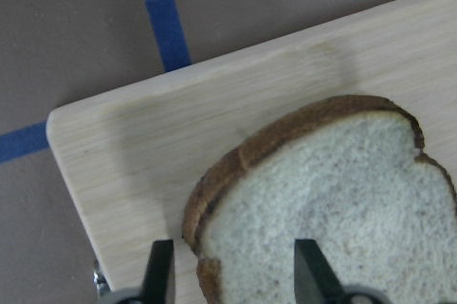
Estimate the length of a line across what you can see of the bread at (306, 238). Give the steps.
True span ≈ 10.0 cm
Edge pixels: (197, 274), (453, 191)
Apparent span = √((453 - 197)² + (274 - 191)²) = 269 px
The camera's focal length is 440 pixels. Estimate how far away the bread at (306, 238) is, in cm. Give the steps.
Depth = focal length · true span / apparent span = 440 · 10.0 / 269 = 16.4 cm
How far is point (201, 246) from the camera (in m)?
0.152
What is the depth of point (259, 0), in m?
0.158
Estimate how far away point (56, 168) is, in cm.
16.0
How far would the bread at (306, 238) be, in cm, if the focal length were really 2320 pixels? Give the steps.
Depth = focal length · true span / apparent span = 2320 · 10.0 / 269 = 86.2 cm
